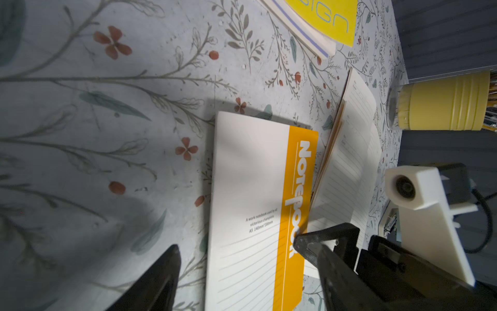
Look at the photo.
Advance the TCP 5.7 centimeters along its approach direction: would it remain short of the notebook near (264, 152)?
Yes.

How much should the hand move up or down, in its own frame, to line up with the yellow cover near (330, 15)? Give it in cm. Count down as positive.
-12.4

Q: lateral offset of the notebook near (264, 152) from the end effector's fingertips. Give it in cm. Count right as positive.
+1.5

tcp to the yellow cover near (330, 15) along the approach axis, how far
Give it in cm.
14.3

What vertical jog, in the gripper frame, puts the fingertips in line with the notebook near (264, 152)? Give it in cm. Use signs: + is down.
-2.1

